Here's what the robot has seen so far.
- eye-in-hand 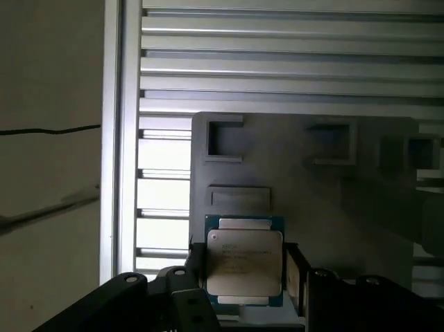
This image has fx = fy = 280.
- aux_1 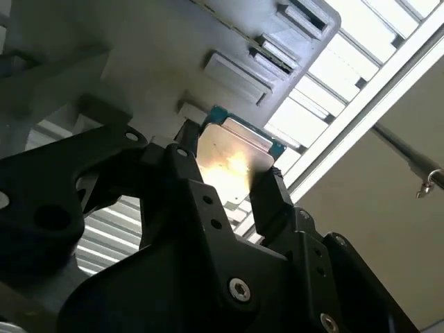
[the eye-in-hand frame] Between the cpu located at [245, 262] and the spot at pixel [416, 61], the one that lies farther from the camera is the spot at pixel [416, 61].
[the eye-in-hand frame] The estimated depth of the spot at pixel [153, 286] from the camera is 109 millimetres.
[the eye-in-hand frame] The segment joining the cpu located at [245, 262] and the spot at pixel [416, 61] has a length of 259 millimetres.
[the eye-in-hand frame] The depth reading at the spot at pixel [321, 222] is 263 millimetres.
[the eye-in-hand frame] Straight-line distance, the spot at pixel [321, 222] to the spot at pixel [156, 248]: 165 millimetres.
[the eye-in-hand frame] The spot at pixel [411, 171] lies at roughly 261 millimetres from the camera.
